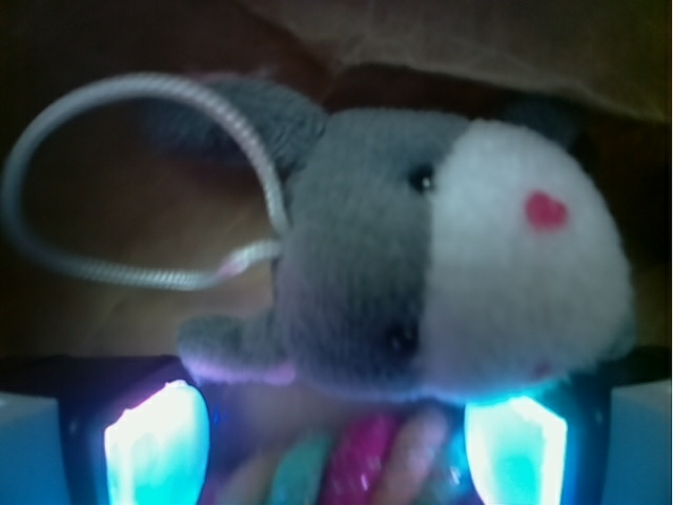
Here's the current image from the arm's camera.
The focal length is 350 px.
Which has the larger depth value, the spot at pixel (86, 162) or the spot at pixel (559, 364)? the spot at pixel (86, 162)
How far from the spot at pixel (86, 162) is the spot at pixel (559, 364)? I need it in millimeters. 114 millimetres
